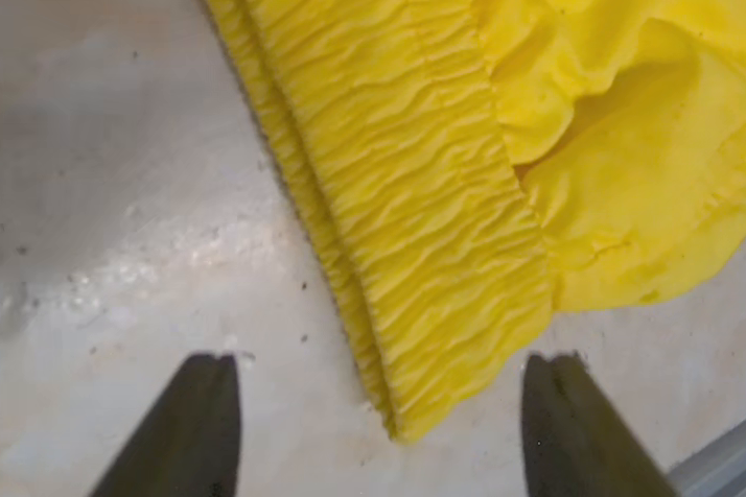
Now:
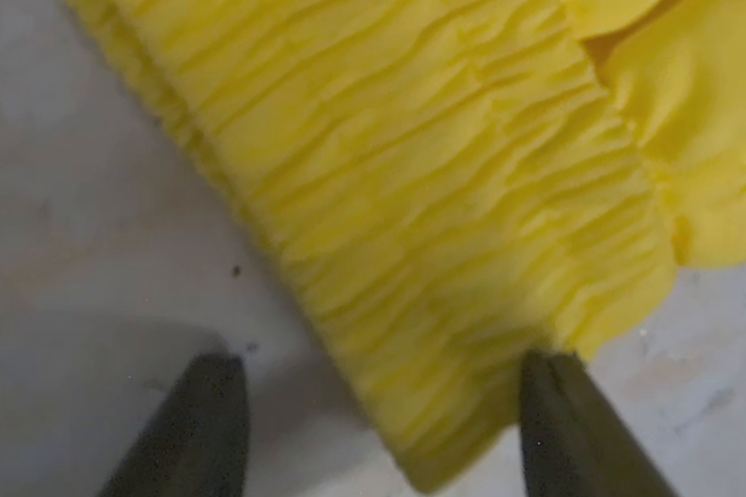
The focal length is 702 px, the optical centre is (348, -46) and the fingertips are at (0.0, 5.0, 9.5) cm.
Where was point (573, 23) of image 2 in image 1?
[509, 154]
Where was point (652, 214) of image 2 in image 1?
[545, 269]
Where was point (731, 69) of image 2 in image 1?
[587, 189]
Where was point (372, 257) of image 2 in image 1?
[406, 276]
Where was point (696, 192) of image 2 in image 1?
[567, 259]
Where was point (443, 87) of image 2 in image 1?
[445, 182]
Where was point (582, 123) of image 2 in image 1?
[513, 211]
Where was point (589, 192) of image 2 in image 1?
[515, 251]
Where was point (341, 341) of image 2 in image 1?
[381, 323]
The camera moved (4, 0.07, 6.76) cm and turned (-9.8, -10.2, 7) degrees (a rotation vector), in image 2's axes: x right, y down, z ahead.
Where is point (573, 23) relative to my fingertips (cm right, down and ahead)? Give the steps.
Match in image 1: (509, 154)
Lens distortion: small
With the camera's turn undone = (509, 154) rotated by (9.8, 10.2, -7) degrees = (657, 8)
Disparity in x = 657 − 573 = 84 px
Pixels from centre = 657 − 348 = 309 px
Depth = (focal length × move right − pixels from centre × move ahead) ÷ disparity = (702 × 4 − 309 × 6.76) ÷ 84 = (2808 − 2088.84) ÷ 84 = 719.16 ÷ 84 = 8.6 cm
Right of the camera = (x − centre x) × depth ÷ focal length = (573 − 348) × 8.6 ÷ 702 = 2.8 cm
Down from the camera = (y − centre y) × depth ÷ focal length = (23 − (-46)) × 8.6 ÷ 702 = 0.8 cm
Offset = (right, down, depth) − fingertips = (2.8, 0.8, 8.6) − (0.0, 5.0, 9.5) = (2.8, -4.2, -0.9) cm
Between the fingers? no
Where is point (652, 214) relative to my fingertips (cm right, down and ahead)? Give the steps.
Match in image 1: (545, 269)
Lens distortion: small, but non-square pixels can throw off triangulation
Estimated depth ≈ 8.9 cm
Right of the camera ≈ 3.9 cm
Down from the camera ≈ 3.1 cm
Offset = (right, down, depth) − fingertips = (3.9, 3.1, 8.9) − (0.0, 5.0, 9.5) = (3.9, -1.9, -0.6) cm
Between the fingers? no
